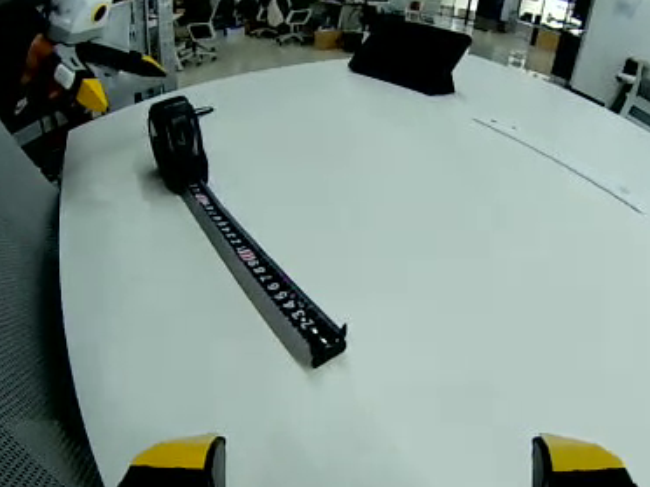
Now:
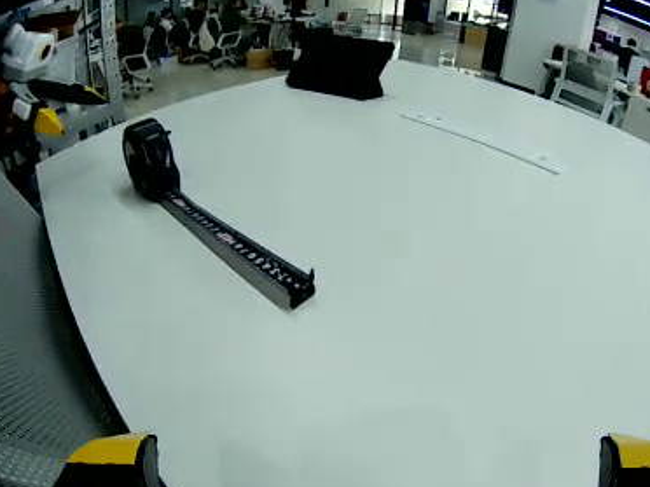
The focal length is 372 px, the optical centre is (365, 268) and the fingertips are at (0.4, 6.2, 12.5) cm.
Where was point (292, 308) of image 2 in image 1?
[314, 367]
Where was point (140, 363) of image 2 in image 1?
[127, 406]
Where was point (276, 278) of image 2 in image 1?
[299, 325]
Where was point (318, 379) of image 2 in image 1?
[333, 469]
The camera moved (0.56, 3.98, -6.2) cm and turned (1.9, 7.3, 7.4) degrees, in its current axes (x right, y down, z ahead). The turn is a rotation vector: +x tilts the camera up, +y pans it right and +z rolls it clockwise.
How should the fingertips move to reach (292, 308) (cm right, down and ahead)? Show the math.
In image 1: (314, 367)
Lens distortion: small
Corrected for the turn = (314, 367) rotated by (-1.9, -7.3, -7.4) degrees = (279, 392)
Disparity in y = 392 - 308 = 84 px
Pixels from centre = 392 - 268 = 124 px
Depth = (focal length · move down - pixels from centre · move ahead) / disparity = (372 · 3.98 - 124 · (-6.2)) / 84 = (1480.56 - (-768.8)) / 84 = 2249.36 / 84 = 26.8 cm
Right of the camera = (x - centre x) · depth / focal length = (292 - 365) · 26.8 / 372 = -5.3 cm
Down from the camera = (y - centre y) · depth / focal length = (308 - 268) · 26.8 / 372 = 2.9 cm
From the fingertips = (right, down, depth) - fingertips = (-5.3, 2.9, 26.8) - (0.4, 6.2, 12.5) = (-5.7, -3.3, 14.3) cm
If I closed now, would that point be between the fingertips? no
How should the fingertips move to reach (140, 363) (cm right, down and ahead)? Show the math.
In image 1: (127, 406)
Lens distortion: too large to triangulate
Depth ≈ 21.8 cm
Right of the camera ≈ -15.7 cm
Down from the camera ≈ 6.6 cm
From the fingertips = (right, down, depth) - fingertips = (-15.7, 6.6, 21.8) - (0.4, 6.2, 12.5) = (-16.1, 0.4, 9.3) cm
If I closed now, would that point be between the fingertips? no
